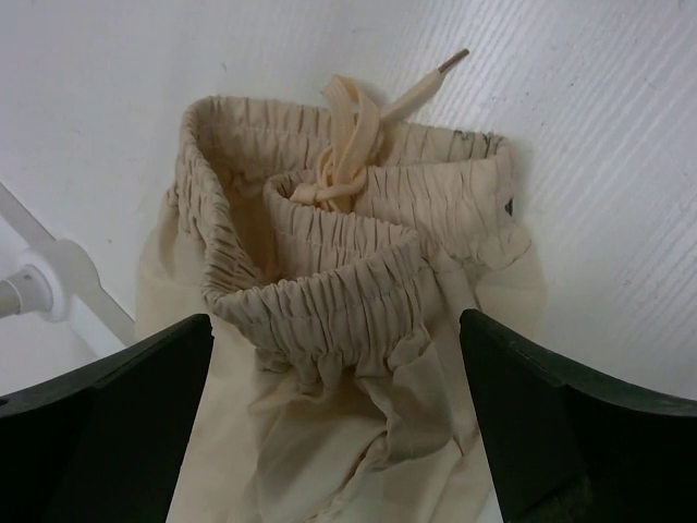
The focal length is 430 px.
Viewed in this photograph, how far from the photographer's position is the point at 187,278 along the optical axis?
0.210 metres

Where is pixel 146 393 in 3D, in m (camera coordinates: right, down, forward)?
(-0.048, 0.031, 0.101)

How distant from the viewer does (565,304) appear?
0.598ft

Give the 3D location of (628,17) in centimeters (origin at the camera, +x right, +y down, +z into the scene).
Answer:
(9.7, -8.6, 14.8)

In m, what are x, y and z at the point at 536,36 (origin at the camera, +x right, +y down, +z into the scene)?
(0.070, -0.086, 0.161)

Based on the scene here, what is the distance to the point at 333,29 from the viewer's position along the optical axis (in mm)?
192

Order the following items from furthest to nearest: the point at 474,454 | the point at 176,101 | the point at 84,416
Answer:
the point at 176,101 > the point at 474,454 > the point at 84,416

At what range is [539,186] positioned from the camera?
17.4 cm

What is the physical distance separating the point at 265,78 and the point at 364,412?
0.164 meters

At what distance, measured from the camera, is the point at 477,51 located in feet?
0.560

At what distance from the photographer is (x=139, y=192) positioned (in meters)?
0.271

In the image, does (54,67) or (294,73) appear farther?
(54,67)

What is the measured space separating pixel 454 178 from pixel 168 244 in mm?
143

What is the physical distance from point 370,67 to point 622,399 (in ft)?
0.545

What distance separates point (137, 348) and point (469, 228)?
0.403 feet

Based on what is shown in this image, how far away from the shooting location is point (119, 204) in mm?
282

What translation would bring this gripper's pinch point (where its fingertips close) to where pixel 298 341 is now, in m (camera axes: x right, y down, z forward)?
(-0.013, 0.008, 0.001)

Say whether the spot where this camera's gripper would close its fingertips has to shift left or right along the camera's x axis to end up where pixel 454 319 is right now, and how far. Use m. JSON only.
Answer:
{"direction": "right", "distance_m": 0.047}

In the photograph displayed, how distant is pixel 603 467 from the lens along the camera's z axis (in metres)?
0.065

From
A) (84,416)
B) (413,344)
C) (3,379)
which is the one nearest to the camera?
(84,416)

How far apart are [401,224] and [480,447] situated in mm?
115

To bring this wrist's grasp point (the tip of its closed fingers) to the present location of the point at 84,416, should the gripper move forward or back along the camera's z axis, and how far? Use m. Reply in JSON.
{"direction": "back", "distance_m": 0.071}

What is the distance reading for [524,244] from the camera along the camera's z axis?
0.579 feet

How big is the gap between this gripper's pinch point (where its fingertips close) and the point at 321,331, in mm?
6

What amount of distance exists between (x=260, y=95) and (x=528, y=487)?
0.201 metres

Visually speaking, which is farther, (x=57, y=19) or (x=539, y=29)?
(x=57, y=19)
